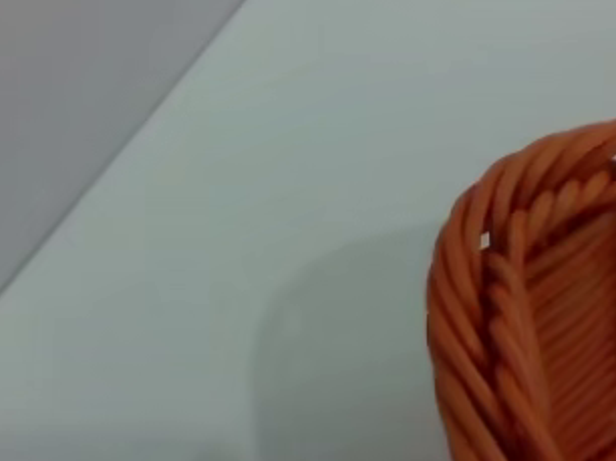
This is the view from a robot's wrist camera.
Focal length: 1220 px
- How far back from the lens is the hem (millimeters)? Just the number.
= No hem visible
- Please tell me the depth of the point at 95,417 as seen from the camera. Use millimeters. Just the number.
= 309
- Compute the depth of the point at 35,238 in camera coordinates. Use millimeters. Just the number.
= 329
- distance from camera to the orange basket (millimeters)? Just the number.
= 211
